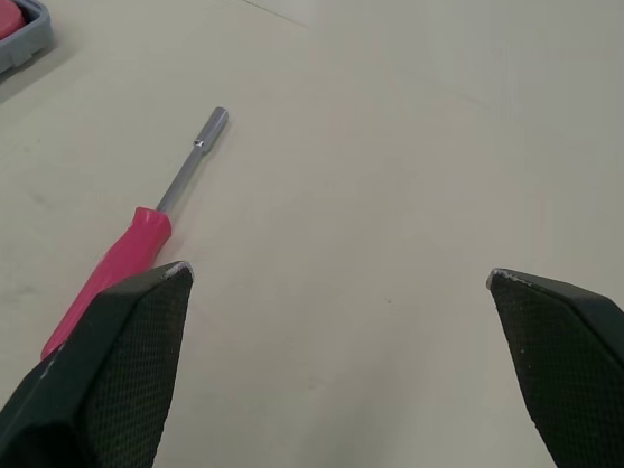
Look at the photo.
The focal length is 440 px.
> Depth of point [124, 458] from the viewer? Answer in millimetres. Answer in JSON.
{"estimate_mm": 63}
> Need depth of point [350, 418] from the camera. Answer in millimetres. Answer in JSON.
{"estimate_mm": 166}
> So how far away from us is the screwdriver at [131, 258] in this picture? Answer in millimetres. Answer in JSON.
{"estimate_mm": 197}
> Is point [374, 293] more remote from the camera than point [182, 180]? Answer in JSON.
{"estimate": false}
